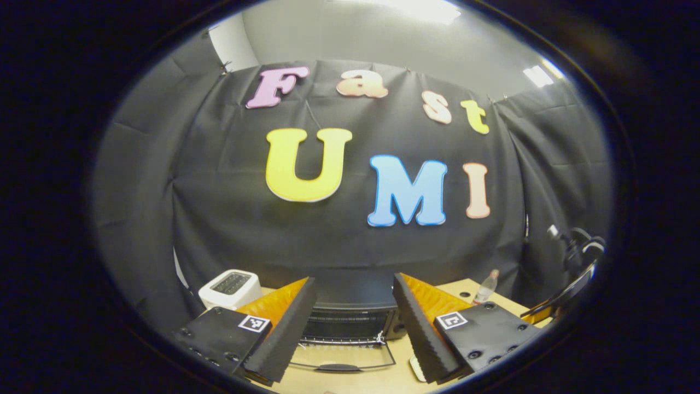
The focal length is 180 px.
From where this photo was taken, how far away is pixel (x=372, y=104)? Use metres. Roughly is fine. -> approx. 0.67 m
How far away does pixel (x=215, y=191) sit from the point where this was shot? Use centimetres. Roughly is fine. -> approx. 58 cm
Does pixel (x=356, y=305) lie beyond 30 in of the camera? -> no
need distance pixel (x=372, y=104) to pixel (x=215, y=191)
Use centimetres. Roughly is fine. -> approx. 81 cm
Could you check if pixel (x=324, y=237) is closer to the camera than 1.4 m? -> yes
